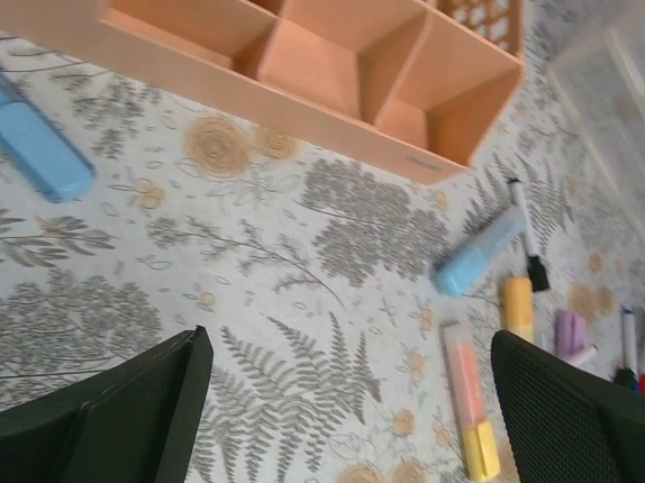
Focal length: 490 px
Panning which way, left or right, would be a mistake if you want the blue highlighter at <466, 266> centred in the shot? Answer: left
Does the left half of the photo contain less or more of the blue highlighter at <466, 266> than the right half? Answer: less
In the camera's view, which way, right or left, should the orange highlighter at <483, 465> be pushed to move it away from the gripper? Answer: right
